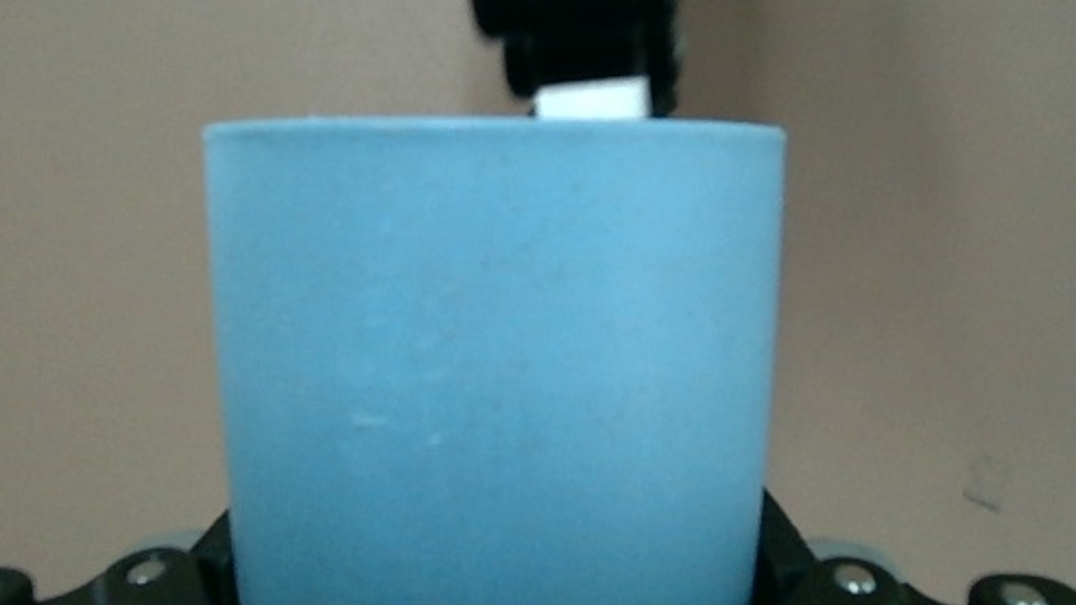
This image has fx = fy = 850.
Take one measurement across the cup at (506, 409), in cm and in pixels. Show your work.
Actual size ≈ 6.7 cm
Edge pixels: (223, 409), (767, 409)
Size in the image = 767 - 223 = 544 px
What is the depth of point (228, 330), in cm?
9.8
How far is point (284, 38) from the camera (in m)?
0.43
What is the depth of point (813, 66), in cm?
43.7
